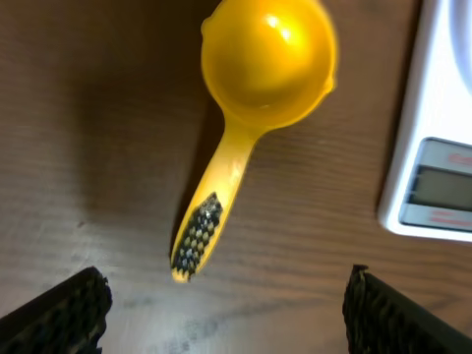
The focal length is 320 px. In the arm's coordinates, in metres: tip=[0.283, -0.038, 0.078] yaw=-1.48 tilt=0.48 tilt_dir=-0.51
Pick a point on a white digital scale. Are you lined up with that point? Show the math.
White digital scale: at (462, 193)
Spot straight below the gripper: (189, 234)
Offset right in the image ≈ 0.174 m
Offset up in the image ≈ 0.017 m
Image right, in the arm's axes = (cos(yaw), sin(yaw)) = (cos(-1.48), sin(-1.48)) = (0.091, -0.996)
Image up, in the arm's axes = (-sin(yaw), cos(yaw)) = (0.996, 0.091)
Move = offset right * image right + offset up * image up = 0.174 * (0.091, -0.996) + 0.017 * (0.996, 0.091) = (0.033, -0.172) m
Goal = tip + move = (0.283, -0.038) + (0.033, -0.172) = (0.316, -0.210) m
Length of the move = sqrt(0.033^2 + (-0.172)^2) = 0.175 m
Lined up (within 0.02 m)? 0.175 >= 0.02, so no
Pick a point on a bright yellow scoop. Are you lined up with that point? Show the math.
Bright yellow scoop: at (268, 44)
Spot straight below the gripper: (189, 234)
Offset right in the image ≈ 0.043 m
Offset up in the image ≈ 0.099 m
Image right, in the arm's axes = (cos(yaw), sin(yaw)) = (cos(-1.48), sin(-1.48)) = (0.091, -0.996)
Image up, in the arm's axes = (-sin(yaw), cos(yaw)) = (0.996, 0.091)
Move = offset right * image right + offset up * image up = 0.043 * (0.091, -0.996) + 0.099 * (0.996, 0.091) = (0.103, -0.034) m
Goal = tip + move = (0.283, -0.038) + (0.103, -0.034) = (0.386, -0.072) m
Length of the move = sqrt(0.103^2 + (-0.034)^2) = 0.108 m
Lined up (within 0.02 m)? 0.108 >= 0.02, so no
